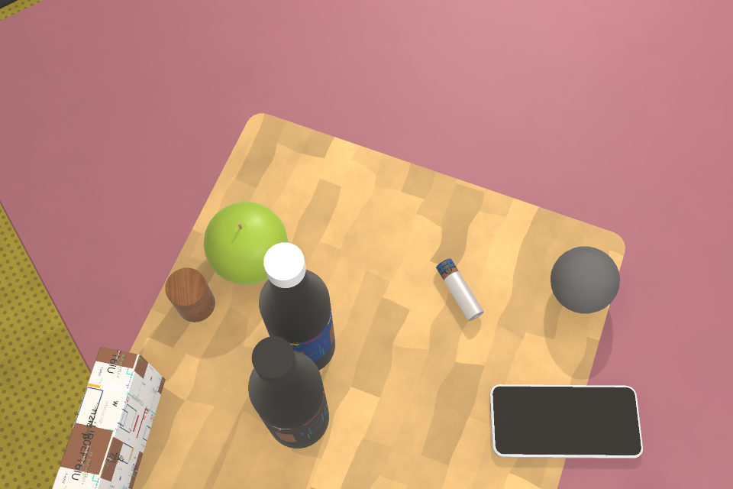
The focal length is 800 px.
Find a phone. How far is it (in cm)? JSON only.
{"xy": [565, 421], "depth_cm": 76.9}
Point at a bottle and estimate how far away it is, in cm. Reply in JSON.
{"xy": [297, 304], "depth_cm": 63.8}
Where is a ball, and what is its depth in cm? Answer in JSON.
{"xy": [585, 280], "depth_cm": 76.5}
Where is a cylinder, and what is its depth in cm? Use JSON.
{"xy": [190, 294], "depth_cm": 76.9}
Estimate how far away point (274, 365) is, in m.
0.563
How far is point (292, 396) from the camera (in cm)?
61.5
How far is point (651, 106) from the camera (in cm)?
91.3
